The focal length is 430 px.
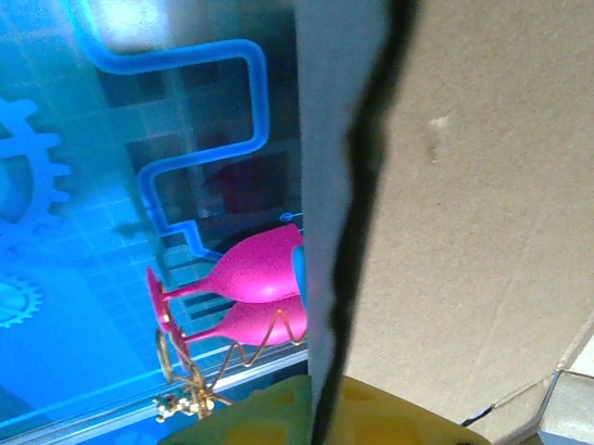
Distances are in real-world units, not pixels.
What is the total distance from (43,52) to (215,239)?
295 millimetres

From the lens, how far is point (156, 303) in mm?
429

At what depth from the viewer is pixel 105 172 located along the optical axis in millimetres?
447

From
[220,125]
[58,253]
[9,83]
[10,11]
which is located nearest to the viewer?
[10,11]

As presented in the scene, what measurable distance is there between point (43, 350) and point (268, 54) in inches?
21.16

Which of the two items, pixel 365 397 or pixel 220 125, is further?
pixel 220 125

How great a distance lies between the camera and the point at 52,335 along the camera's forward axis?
614 millimetres

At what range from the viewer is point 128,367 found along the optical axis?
74.9 centimetres

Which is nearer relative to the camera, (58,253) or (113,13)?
(113,13)

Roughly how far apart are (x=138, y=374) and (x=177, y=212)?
0.417 m

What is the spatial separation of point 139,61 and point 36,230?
0.752 feet

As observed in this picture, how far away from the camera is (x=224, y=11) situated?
1.213ft

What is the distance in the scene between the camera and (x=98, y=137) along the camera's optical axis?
0.416 m

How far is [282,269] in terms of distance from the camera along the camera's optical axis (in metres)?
0.457

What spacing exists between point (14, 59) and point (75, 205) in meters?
0.163

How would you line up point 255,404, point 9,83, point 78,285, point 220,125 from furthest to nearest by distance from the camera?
point 78,285
point 220,125
point 9,83
point 255,404

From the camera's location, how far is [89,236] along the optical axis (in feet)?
1.651

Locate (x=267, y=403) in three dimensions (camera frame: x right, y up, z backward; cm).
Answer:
(-0.5, -3.3, -7.6)

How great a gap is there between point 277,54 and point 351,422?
39.8cm

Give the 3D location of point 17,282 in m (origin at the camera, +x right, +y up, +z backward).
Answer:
(-0.335, -0.073, -0.517)

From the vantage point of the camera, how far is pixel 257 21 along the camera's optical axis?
1.263 ft

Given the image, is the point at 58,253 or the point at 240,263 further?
the point at 58,253

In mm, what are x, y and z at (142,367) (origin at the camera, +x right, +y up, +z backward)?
(-279, -263, -767)
